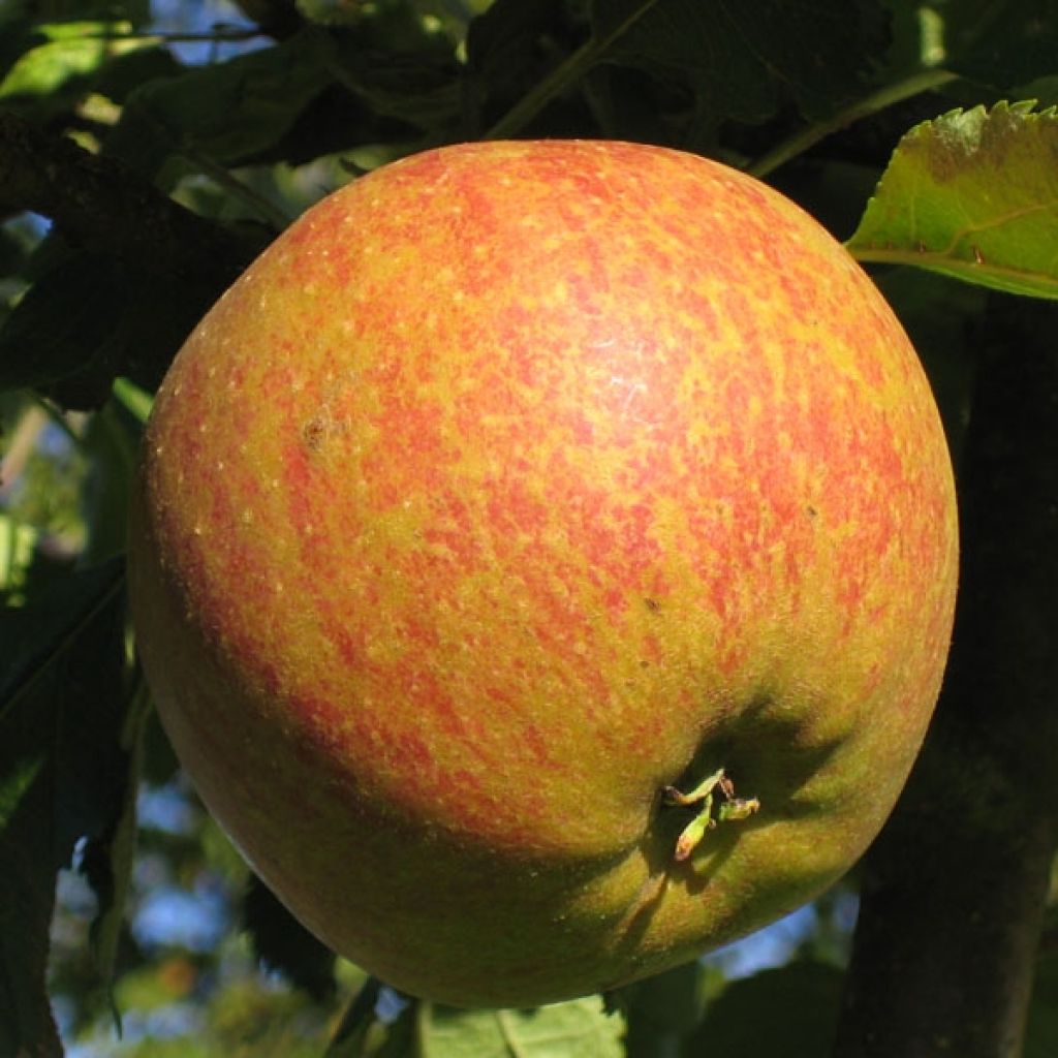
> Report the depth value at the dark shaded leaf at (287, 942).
About 34.3 centimeters from the camera.
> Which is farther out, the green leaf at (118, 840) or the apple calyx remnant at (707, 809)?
The green leaf is the farther one.
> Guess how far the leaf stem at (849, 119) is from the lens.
The camera is 31.1 centimeters from the leaf stem at (849, 119).
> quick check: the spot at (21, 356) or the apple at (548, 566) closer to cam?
The apple at (548, 566) is in front.
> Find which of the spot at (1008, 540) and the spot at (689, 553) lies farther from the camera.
The spot at (1008, 540), I'd say.
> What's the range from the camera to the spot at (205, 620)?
Depth: 25.2 centimeters.
